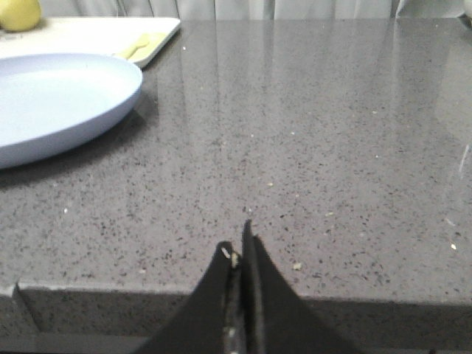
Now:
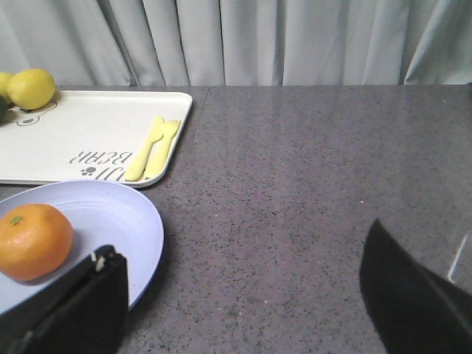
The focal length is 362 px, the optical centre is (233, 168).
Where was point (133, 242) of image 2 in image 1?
[111, 100]
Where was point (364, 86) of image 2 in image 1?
[356, 20]
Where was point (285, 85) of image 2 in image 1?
[276, 19]
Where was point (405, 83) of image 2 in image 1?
[397, 16]
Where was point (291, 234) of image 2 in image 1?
[281, 99]
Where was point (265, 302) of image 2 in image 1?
[252, 137]
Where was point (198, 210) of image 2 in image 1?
[183, 86]
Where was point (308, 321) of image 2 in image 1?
[298, 147]
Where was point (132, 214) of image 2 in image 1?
[111, 80]
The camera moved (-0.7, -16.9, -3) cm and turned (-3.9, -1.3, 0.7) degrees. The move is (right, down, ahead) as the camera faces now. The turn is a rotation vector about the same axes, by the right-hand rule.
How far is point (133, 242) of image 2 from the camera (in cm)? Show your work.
In image 1: (111, 100)
Lens distortion: small
Corrected for the turn = (111, 100) rotated by (3.9, 1.3, -0.7) degrees = (117, 76)
Disparity in y = 76 − 242 = -166 px
Pixels from centre = 76 − 168 = -92 px
Depth = (focal length × move down − pixels from centre × move ahead) ÷ disparity = (362 × (-16.9) − (-92) × (-3)) ÷ (-166) = (-6117.8 − 276) ÷ (-166) = -6393.8 ÷ (-166) = 38.5 cm
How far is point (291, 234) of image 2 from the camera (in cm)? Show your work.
In image 1: (281, 99)
Lens distortion: small
Corrected for the turn = (281, 99) rotated by (3.9, 1.3, -0.7) degrees = (289, 72)
Disparity in y = 72 − 234 = -162 px
Pixels from centre = 72 − 168 = -96 px
Depth = (focal length × move down − pixels from centre × move ahead) ÷ disparity = (362 × (-16.9) − (-96) × (-3)) ÷ (-162) = (-6117.8 − 288) ÷ (-162) = -6405.8 ÷ (-162) = 39.5 cm
